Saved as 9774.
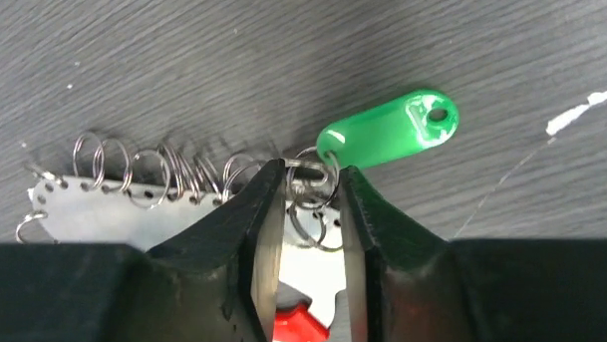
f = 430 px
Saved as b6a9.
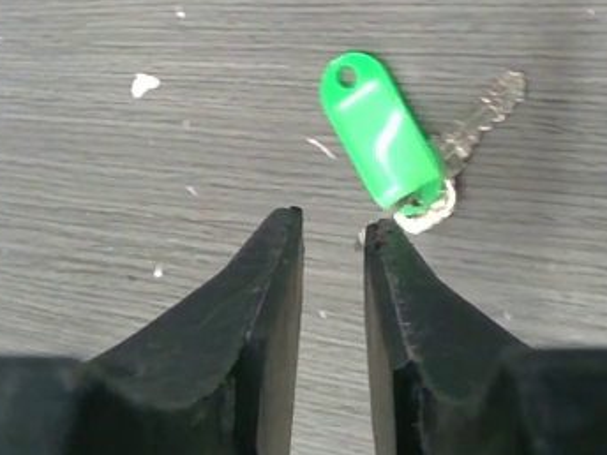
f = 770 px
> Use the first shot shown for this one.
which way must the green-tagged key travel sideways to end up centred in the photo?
left
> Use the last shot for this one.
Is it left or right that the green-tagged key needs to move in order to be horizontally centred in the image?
left
